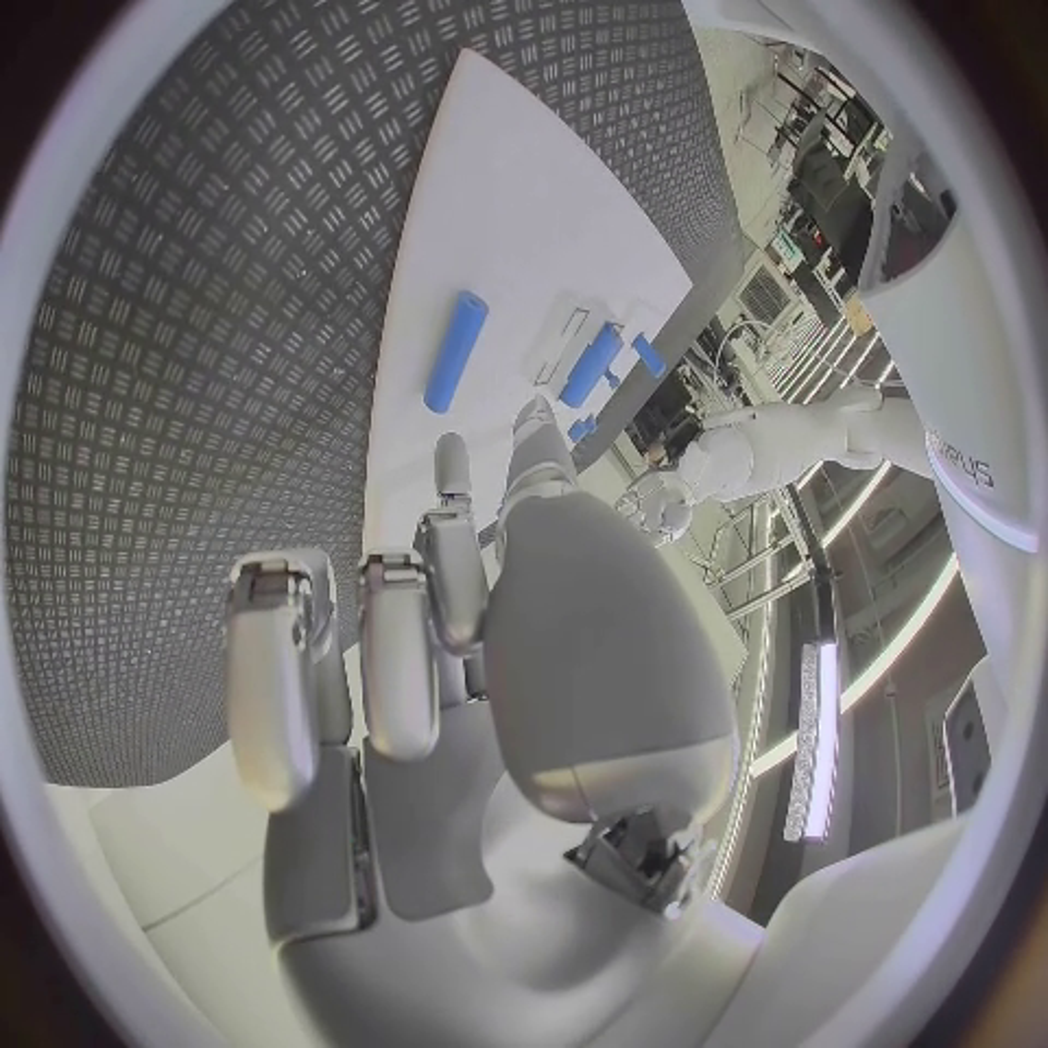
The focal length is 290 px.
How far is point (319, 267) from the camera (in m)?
0.071
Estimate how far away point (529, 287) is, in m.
0.144
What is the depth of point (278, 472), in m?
0.116
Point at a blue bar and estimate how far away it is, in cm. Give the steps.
Pixel: (470, 311)
Edges: (435, 412), (475, 296)
Apparent span = √((475 - 435)² + (412 - 296)²) = 123 px
True span ≈ 5.1 cm
Depth = focal length · true span / apparent span = 290 · 5.1 / 123 = 12.0 cm
